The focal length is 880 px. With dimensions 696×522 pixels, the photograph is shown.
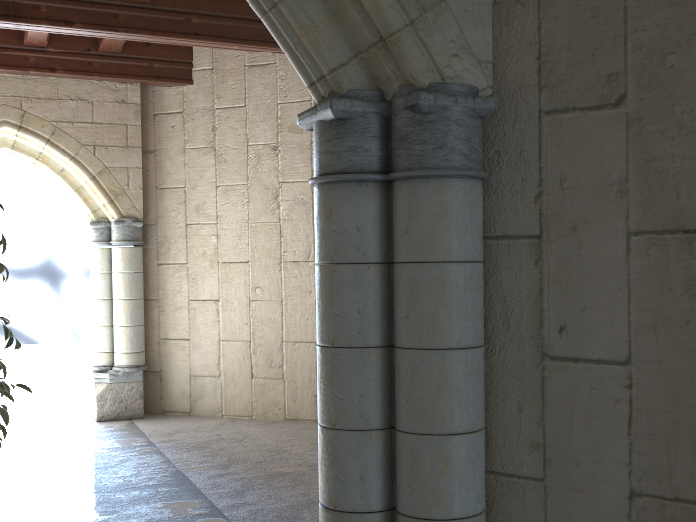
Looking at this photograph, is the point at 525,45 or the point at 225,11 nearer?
the point at 525,45

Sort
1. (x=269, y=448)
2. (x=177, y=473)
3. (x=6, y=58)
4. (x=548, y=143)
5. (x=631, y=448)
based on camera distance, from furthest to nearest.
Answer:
(x=6, y=58) → (x=269, y=448) → (x=177, y=473) → (x=548, y=143) → (x=631, y=448)

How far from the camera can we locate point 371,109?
243cm

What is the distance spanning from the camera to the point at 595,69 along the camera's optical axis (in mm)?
2317

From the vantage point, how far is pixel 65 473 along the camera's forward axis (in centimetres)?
561

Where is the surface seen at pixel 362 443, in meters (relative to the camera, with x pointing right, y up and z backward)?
(0.04, -0.51, -2.43)

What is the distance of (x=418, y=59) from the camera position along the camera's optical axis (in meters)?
2.35

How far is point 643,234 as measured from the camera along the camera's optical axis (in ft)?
7.32

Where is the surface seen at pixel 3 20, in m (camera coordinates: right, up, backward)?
(-2.25, 1.57, -5.89)

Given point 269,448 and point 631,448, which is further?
point 269,448

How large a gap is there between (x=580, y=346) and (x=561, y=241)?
0.95 ft

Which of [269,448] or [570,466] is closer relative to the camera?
[570,466]

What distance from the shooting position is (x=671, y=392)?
2.18 metres

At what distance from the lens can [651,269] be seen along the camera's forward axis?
2.22m

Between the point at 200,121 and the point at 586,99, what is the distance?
5889 millimetres

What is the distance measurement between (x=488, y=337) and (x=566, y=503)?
510 mm

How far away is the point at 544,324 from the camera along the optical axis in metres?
2.41

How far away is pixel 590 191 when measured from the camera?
2323 millimetres

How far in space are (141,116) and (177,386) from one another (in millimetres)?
2467

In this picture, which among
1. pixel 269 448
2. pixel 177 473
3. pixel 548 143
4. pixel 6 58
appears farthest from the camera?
pixel 6 58

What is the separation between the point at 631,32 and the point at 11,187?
807 cm

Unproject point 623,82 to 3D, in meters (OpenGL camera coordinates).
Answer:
(0.71, 0.46, -2.27)

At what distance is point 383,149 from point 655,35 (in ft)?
2.50
